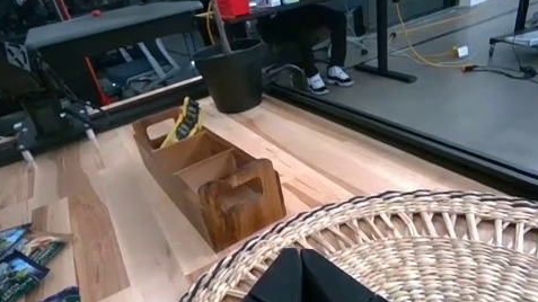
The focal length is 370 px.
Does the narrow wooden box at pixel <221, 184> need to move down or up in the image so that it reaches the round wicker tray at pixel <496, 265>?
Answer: down
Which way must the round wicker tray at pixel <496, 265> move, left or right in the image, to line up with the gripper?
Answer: left
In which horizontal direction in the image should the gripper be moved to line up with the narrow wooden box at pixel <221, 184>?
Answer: left
